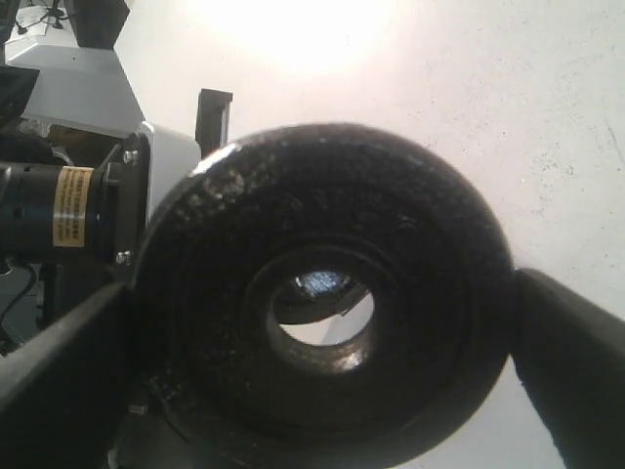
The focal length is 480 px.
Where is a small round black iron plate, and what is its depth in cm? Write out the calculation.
Position in the image: (353, 200)
Edge pixels: (136, 303), (510, 291)
Apparent size = sqrt((510 - 136)^2 + (303 - 291)^2) = 374 px
Actual size: about 7.6 cm
Distance from the camera = focal length * actual size / apparent size = 480 * 7.6 / 374 = 9.8 cm
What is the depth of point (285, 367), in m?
0.079
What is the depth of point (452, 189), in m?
0.094
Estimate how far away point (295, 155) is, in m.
0.092
